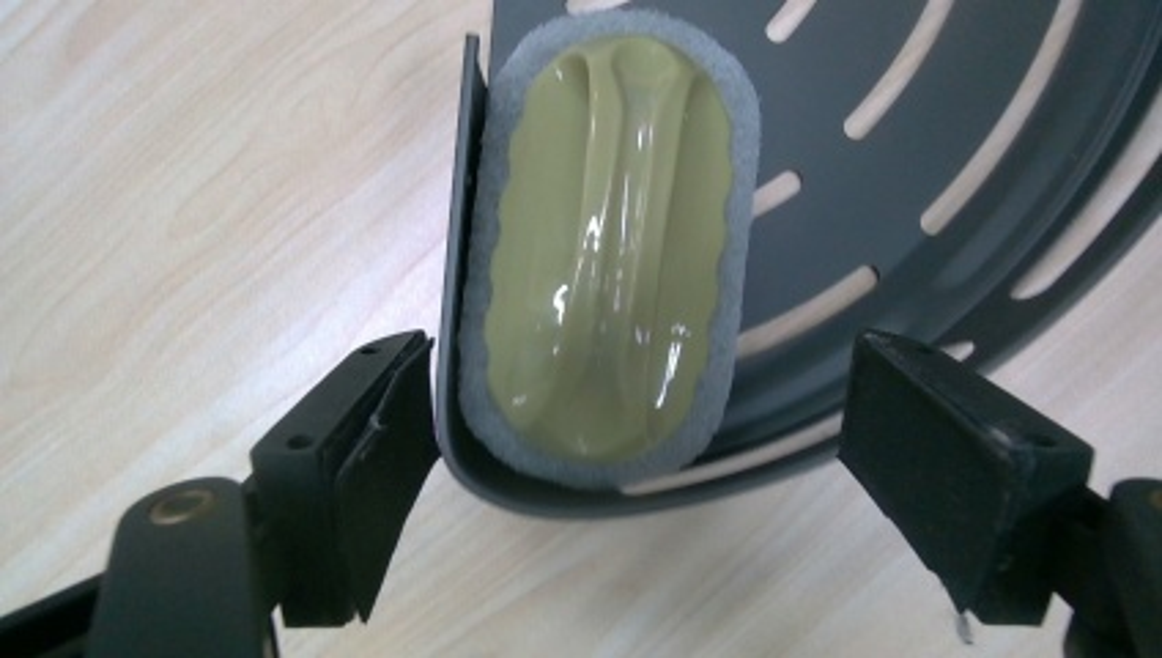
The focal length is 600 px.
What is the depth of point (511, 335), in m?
0.158
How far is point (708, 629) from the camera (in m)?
0.200
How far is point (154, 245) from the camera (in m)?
0.189
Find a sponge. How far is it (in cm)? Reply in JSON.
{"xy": [612, 215], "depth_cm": 14.9}
